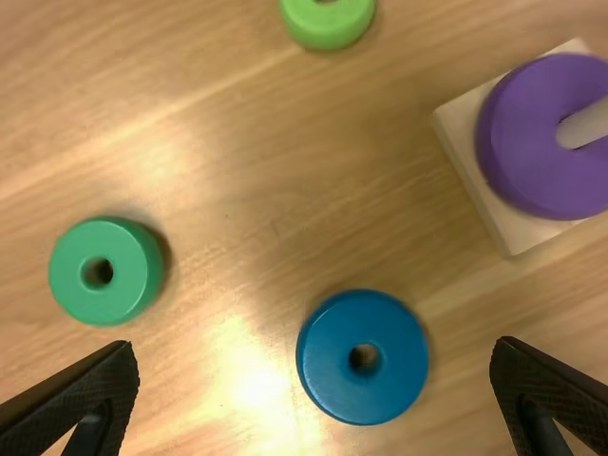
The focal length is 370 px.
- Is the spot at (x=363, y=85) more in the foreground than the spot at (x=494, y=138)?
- no
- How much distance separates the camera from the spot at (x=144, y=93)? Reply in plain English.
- The z-distance from the camera to the spot at (x=144, y=93) is 21.3 cm.
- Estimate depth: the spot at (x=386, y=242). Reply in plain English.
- The spot at (x=386, y=242) has a depth from the camera of 20.4 cm.
